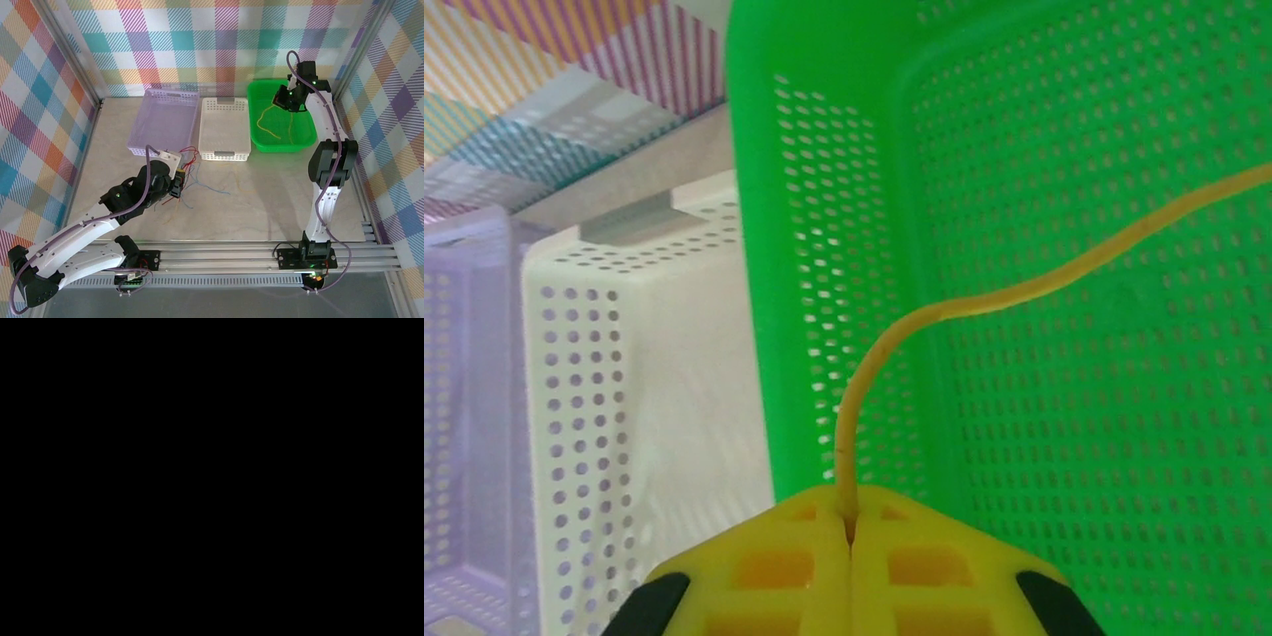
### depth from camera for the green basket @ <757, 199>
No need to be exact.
Approximately 0.22 meters.

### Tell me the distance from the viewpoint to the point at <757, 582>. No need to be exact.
Approximately 0.07 meters.

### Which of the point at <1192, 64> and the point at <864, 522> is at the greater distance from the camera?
The point at <1192, 64>.

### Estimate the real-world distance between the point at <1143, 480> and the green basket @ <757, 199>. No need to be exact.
Approximately 0.20 meters.

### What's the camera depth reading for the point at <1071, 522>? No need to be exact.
Approximately 0.24 meters.

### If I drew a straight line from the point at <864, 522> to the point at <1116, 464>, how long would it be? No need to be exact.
Approximately 0.20 meters.

